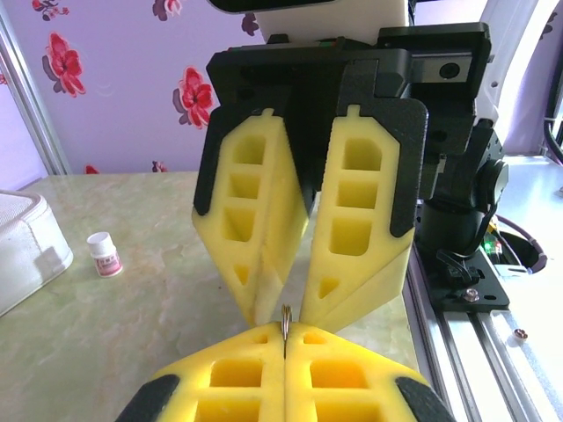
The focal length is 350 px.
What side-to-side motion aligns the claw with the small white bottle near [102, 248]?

Roughly 217 mm to the left for the small white bottle near [102, 248].

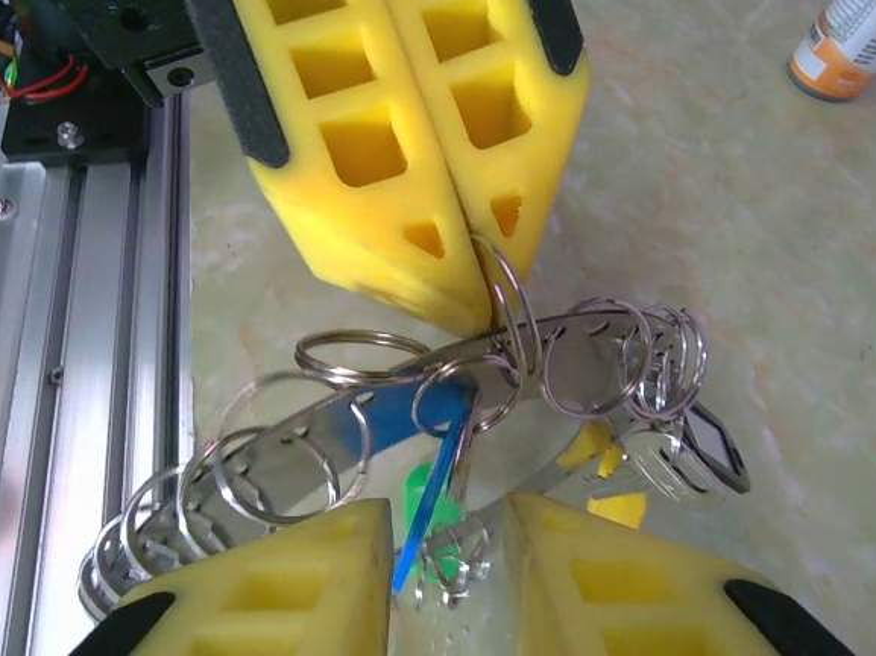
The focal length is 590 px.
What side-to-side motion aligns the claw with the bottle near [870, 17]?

Roughly 260 mm to the right for the bottle near [870, 17].

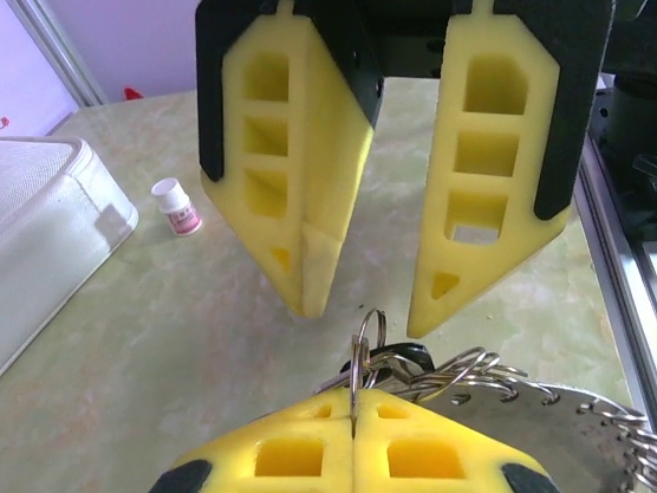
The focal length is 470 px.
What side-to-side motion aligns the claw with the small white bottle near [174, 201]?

Roughly 165 mm to the left for the small white bottle near [174, 201].

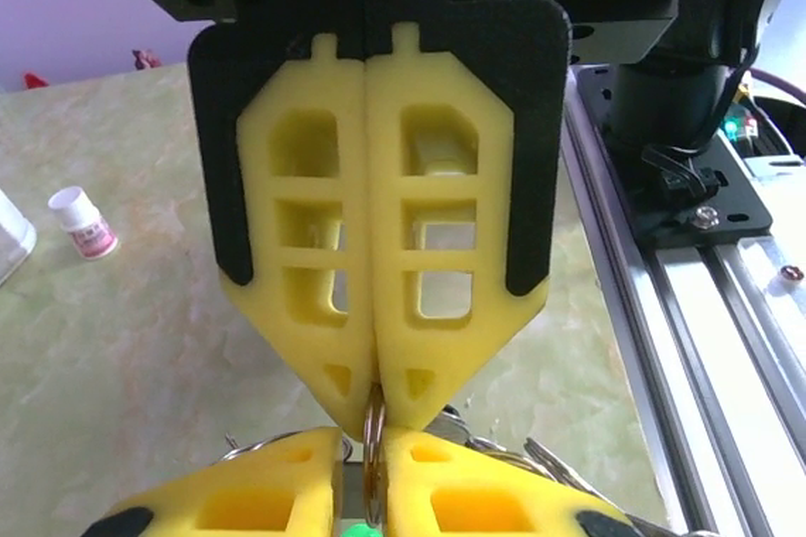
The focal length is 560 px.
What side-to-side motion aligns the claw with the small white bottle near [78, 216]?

Roughly 203 mm to the left for the small white bottle near [78, 216].

